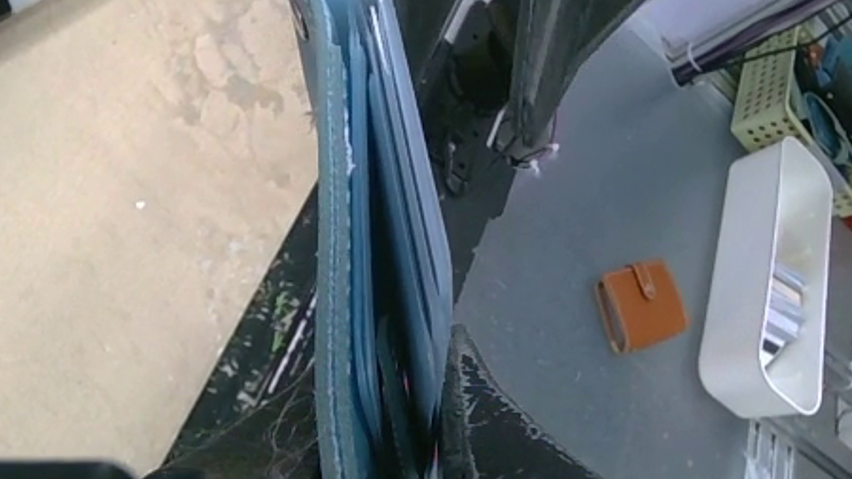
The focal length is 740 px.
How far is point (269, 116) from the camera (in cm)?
57.1
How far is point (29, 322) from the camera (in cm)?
43.1
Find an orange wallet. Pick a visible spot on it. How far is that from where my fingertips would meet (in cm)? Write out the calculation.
Where the fingertips would meet: at (408, 342), depth ~ 14.8 cm
Orange wallet: at (639, 298), depth ~ 72.2 cm
Ahead = object depth - fingertip depth = 72.2 - 14.8 = 57.4 cm
Right of the fingertips ~ 19.5 cm
Down from the fingertips ~ 5.3 cm
Straight-line distance = sqrt(ahead**2 + right**2 + down**2) = sqrt(57.4**2 + 19.5**2 + 5.3**2) = 60.9 cm
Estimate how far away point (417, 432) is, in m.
0.104
